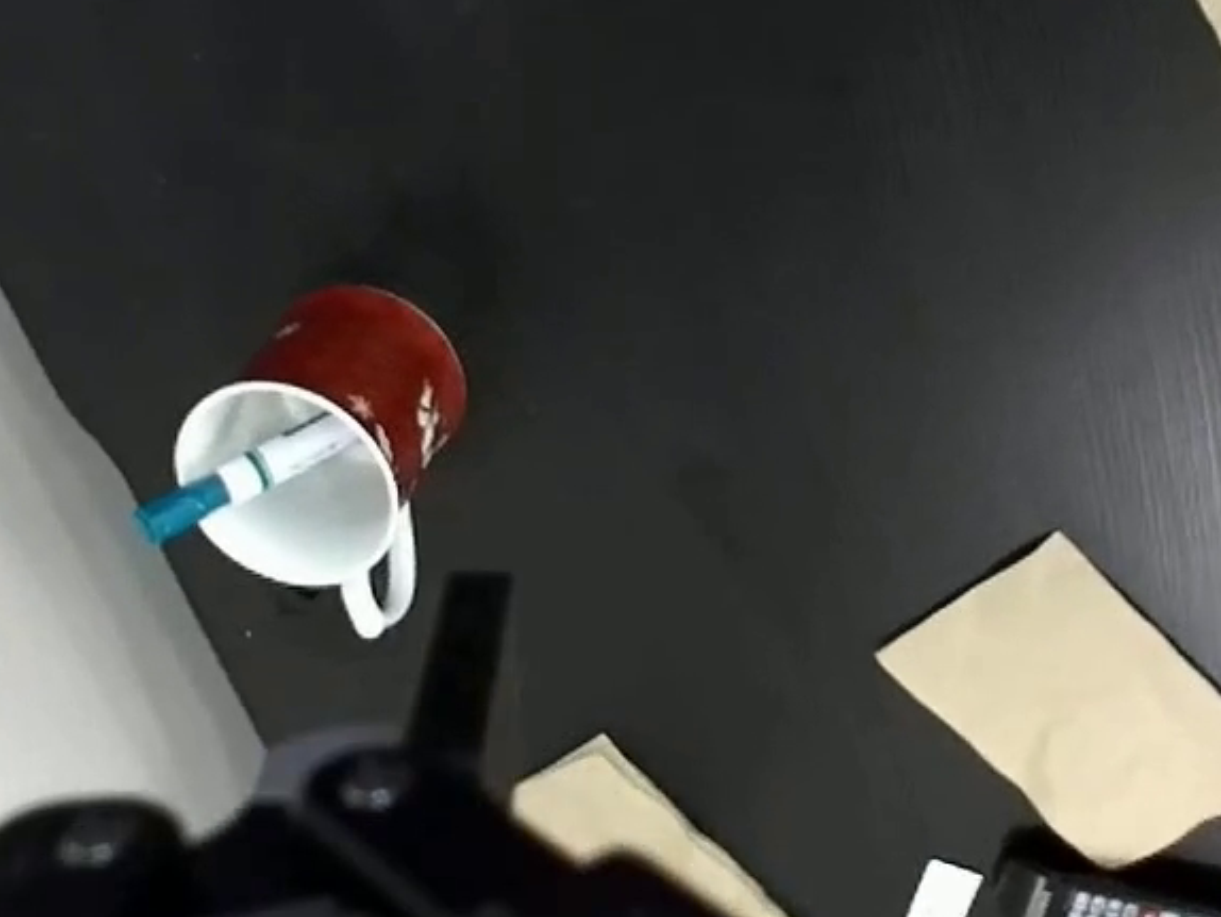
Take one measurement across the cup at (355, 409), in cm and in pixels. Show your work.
Real size: about 12.9 cm
Opposite edges: (260, 575), (416, 306)
Size in pixels = sqrt((416 - 260)^2 + (575 - 306)^2) = 311 px
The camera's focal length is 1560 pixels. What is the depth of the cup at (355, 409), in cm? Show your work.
Depth = focal length * real size / size in pixels = 1560 * 12.9 / 311 = 64.7 cm
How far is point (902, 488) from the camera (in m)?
0.672
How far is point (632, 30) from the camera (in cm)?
59.0
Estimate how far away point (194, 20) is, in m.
0.616
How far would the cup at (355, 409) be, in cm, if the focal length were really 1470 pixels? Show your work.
Depth = focal length * real size / size in pixels = 1470 * 12.9 / 311 = 61.0 cm
